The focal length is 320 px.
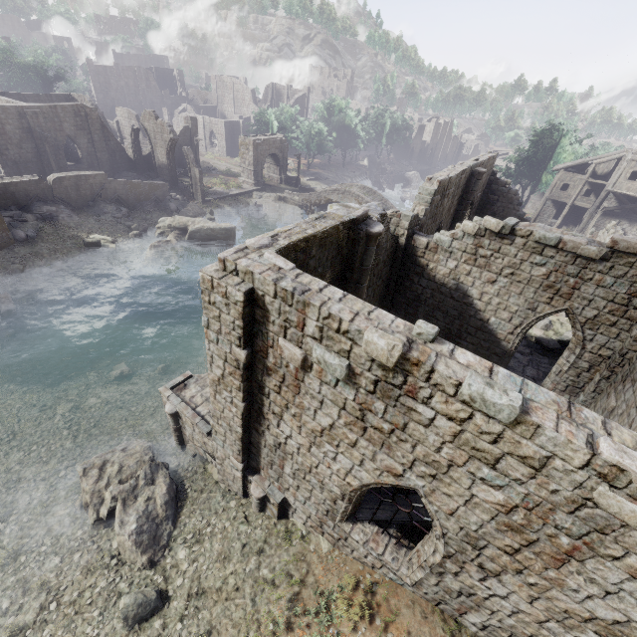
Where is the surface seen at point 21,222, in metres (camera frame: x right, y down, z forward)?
(-22.80, -7.37, 24.44)

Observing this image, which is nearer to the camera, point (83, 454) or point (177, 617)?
point (177, 617)

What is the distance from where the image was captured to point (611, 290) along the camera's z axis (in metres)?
10.7

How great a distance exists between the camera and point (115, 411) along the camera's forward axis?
49.3 ft

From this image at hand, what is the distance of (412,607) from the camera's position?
725 cm

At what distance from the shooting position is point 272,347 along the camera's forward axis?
21.8ft

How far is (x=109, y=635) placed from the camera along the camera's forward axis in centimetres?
789

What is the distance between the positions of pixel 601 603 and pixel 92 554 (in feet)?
40.8

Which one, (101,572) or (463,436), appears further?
(101,572)

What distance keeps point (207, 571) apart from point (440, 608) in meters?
6.14

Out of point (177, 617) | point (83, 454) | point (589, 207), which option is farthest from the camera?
point (589, 207)

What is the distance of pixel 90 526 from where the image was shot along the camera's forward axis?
34.3ft

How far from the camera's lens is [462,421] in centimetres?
459

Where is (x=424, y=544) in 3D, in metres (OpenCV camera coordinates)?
(2.28, 4.86, 6.84)

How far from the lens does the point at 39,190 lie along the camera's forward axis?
26344 millimetres

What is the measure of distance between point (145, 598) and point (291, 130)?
63367 millimetres

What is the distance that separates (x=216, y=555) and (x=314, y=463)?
4.81 m

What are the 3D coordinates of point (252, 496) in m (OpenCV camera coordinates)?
(-2.09, 5.60, 10.04)

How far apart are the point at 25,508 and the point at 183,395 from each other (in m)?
6.24

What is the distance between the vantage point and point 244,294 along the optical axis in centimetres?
598

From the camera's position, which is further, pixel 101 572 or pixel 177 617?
pixel 101 572

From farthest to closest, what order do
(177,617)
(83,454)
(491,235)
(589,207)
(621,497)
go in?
(589,207), (83,454), (491,235), (177,617), (621,497)

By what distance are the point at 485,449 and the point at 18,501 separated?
15.2 meters
